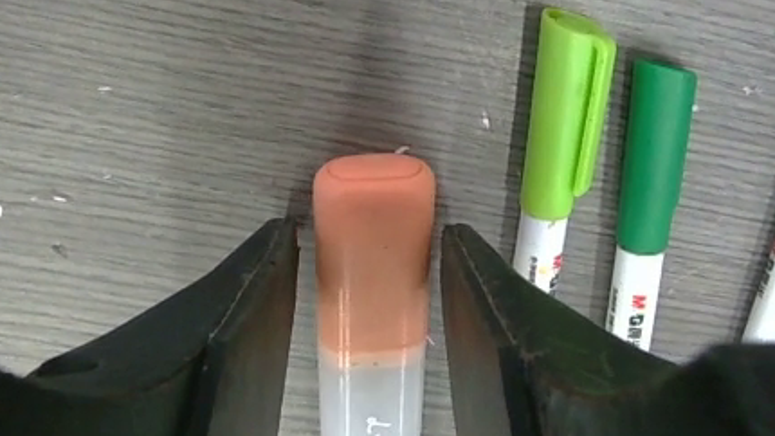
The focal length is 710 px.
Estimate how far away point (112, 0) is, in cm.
13.4
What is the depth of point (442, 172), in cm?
15.2
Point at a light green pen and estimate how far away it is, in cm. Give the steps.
Pixel: (577, 53)
Endpoints: (527, 147), (595, 155)
Span in the image = sqrt((595 - 527)^2 + (155 - 147)^2) = 68 px
Actual span ≈ 1.3 cm
Distance = focal length * actual span / span in the image = 710 * 1.3 / 68 = 13.6 cm
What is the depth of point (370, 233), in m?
0.135
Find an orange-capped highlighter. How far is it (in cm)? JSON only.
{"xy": [373, 202], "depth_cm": 13.3}
